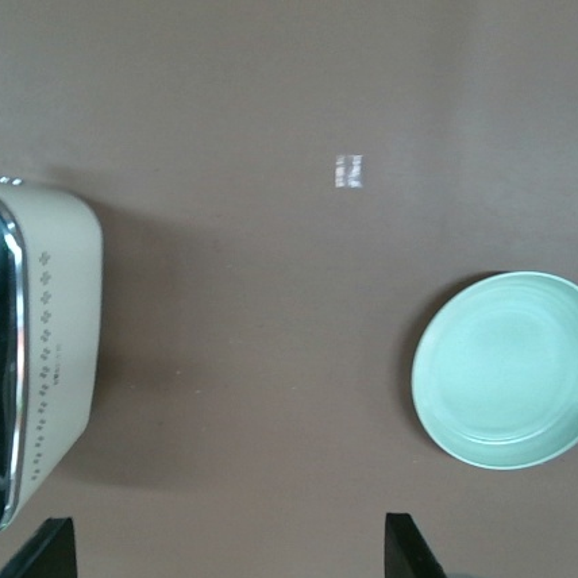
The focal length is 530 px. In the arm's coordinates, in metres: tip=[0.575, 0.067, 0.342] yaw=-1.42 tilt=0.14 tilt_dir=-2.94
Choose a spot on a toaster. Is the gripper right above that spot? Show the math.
Toaster: pixel (53, 339)
Spot straight below the gripper: (252, 314)
Gap right in the image ≈ -0.137 m
Gap up in the image ≈ 0.013 m (measured in the arm's xy plane; from this camera angle, the point appears below the landing spot)
Image right, in the arm's axes = (cos(yaw), sin(yaw)) = (cos(-1.42), sin(-1.42)) = (0.150, -0.989)
Image up, in the arm's axes = (-sin(yaw), cos(yaw)) = (0.989, 0.150)
Move = gap right * image right + gap up * image up = -0.137 * (0.150, -0.989) + 0.013 * (0.989, 0.150) = (-0.008, 0.137) m
Goal = tip + move = (0.575, 0.067) + (-0.008, 0.137) = (0.567, 0.204) m
Length of the move = sqrt((-0.008)^2 + 0.137^2) = 0.137 m
Lined up (within 0.02 m)? 0.137 >= 0.02, so no
